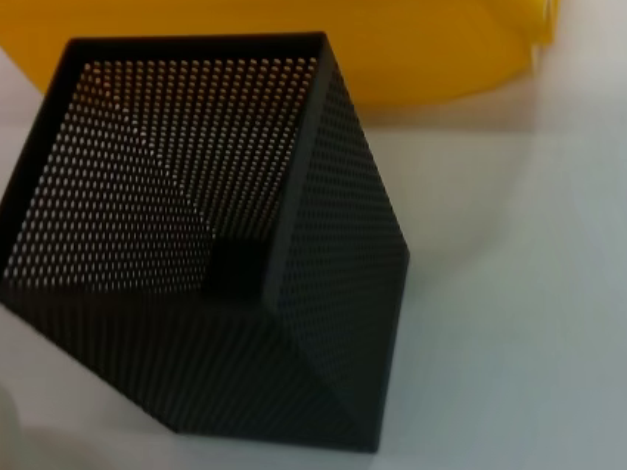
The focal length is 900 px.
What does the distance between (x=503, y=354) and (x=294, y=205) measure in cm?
11.0

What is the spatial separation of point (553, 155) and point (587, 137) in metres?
0.013

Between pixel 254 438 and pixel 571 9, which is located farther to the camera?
pixel 571 9

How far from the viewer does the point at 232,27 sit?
0.309m

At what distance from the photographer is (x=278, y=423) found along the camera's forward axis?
26.3cm

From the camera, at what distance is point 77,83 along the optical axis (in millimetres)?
240

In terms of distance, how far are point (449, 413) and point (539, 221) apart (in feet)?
0.238

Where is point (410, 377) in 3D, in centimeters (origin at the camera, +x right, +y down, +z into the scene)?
(3.1, 4.5, 28.2)

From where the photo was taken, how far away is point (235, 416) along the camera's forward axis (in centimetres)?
26.4

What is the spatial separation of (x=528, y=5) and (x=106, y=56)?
4.83 inches

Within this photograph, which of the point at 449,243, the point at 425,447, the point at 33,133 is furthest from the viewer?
the point at 449,243

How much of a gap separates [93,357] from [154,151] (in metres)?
0.070

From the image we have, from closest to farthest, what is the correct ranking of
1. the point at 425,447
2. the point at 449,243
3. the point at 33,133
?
the point at 33,133 → the point at 425,447 → the point at 449,243

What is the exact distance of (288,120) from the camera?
0.813 feet

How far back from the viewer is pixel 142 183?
0.270 m

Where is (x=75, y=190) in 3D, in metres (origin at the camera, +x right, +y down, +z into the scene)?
(-0.062, -0.012, 0.240)

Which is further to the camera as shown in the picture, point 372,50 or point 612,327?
point 372,50

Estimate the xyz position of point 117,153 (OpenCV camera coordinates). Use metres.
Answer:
(-0.055, -0.023, 0.257)

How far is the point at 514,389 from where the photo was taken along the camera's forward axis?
0.270 metres

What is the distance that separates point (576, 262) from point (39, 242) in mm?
164

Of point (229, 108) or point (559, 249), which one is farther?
point (559, 249)

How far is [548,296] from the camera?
0.283m

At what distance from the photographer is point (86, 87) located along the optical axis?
243 mm
